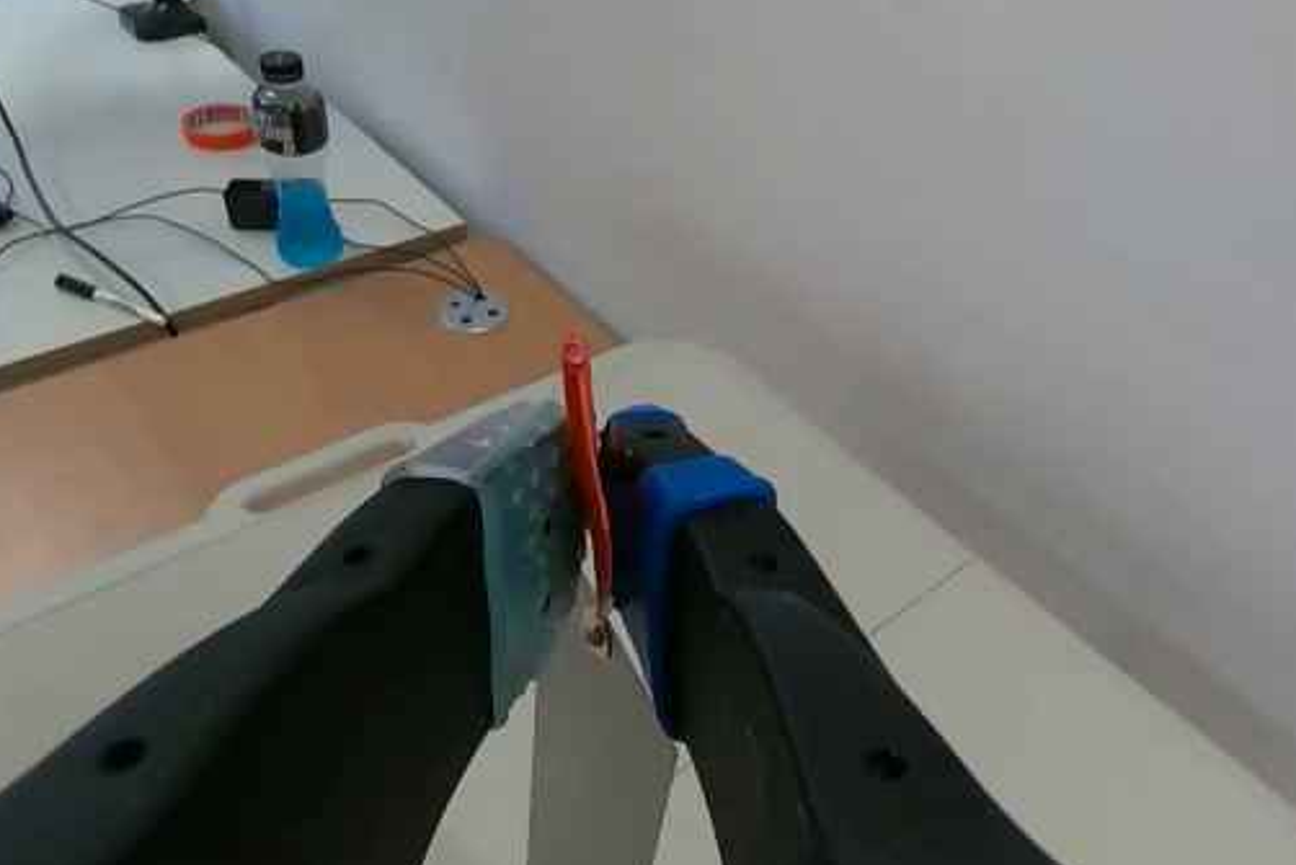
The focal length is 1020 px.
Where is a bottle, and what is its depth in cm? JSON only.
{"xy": [293, 117], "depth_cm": 97.5}
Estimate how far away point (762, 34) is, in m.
0.755
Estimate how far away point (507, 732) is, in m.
0.482
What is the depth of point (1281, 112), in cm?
51.3
